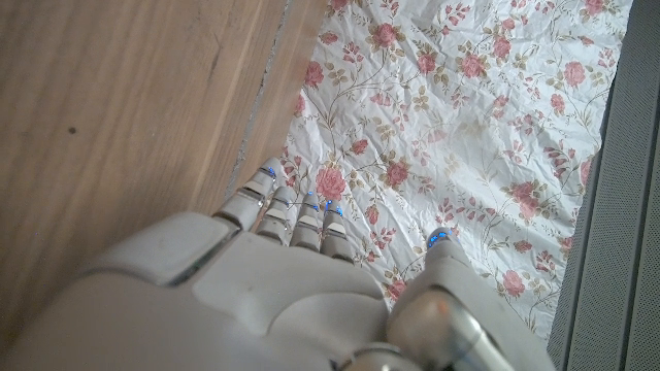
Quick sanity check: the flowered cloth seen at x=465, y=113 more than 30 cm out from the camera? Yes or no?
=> yes
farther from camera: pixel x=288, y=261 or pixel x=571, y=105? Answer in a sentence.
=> I'd go with pixel x=571, y=105.
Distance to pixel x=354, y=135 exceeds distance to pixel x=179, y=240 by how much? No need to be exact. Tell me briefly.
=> 52 cm, approximately.
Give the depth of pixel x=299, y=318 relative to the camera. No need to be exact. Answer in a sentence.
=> Its depth is about 6 cm.
